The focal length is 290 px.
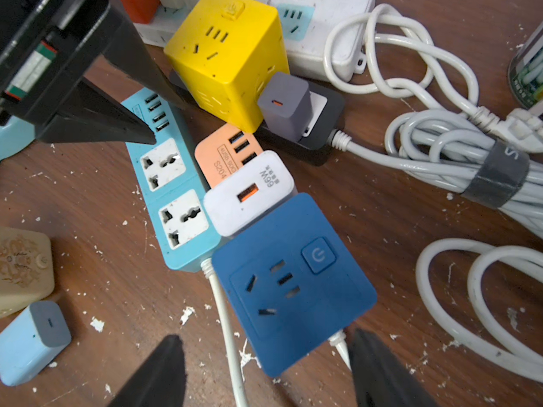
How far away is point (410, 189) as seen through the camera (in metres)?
0.23

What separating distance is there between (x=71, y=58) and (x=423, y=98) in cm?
23.2

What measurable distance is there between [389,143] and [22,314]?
327mm

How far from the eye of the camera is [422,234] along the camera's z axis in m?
0.22

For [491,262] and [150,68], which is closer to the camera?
[150,68]

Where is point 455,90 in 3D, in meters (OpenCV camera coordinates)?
(0.150, -0.087, 0.245)

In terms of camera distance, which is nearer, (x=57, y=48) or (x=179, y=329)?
(x=57, y=48)

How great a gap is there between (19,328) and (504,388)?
1.159 ft

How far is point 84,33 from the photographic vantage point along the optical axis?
13.6cm

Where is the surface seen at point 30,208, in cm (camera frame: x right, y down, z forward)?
(-25.7, 0.5, 29.1)

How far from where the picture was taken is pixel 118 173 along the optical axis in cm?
28.3

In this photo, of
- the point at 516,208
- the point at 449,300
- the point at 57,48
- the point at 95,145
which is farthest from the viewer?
the point at 95,145

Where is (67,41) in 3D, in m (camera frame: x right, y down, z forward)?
(-0.098, -0.073, 0.129)

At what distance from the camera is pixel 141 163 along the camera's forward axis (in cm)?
22.6

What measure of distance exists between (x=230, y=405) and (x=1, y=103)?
0.23m

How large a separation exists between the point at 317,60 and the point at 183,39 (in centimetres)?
11.3

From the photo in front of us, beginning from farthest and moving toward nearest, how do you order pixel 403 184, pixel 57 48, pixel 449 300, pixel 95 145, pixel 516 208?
pixel 95 145, pixel 403 184, pixel 449 300, pixel 516 208, pixel 57 48

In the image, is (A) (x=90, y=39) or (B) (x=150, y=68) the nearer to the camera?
(A) (x=90, y=39)

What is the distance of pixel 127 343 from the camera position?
9.44 inches

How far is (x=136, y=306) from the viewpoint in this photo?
0.808 ft

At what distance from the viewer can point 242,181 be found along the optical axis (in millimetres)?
177

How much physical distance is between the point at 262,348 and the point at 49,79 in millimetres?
161

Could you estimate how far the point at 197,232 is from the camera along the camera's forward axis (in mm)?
204
